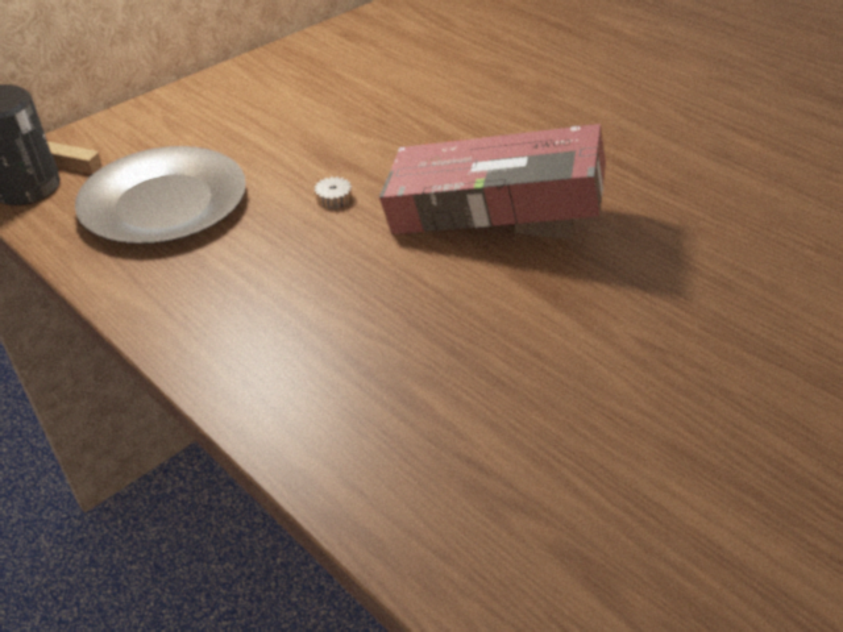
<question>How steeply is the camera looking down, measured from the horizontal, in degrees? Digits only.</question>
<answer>43</answer>
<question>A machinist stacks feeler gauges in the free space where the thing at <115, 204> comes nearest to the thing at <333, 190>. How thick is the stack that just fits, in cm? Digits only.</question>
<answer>7.5</answer>
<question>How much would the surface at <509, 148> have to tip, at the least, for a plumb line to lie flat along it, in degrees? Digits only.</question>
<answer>76</answer>
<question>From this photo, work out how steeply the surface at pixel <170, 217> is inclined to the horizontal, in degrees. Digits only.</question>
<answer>1</answer>
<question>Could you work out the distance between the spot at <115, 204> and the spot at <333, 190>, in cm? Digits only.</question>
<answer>23.6</answer>
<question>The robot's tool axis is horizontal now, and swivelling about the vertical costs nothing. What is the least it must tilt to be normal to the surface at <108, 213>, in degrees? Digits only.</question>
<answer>68</answer>
